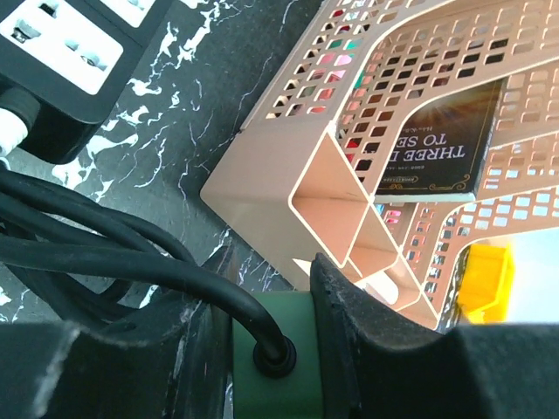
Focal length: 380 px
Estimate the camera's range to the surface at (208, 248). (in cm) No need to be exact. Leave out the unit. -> 30
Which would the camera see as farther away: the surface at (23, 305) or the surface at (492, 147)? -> surface at (492, 147)
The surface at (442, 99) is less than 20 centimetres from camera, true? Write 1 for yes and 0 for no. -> 0
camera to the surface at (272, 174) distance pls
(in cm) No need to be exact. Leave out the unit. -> 25
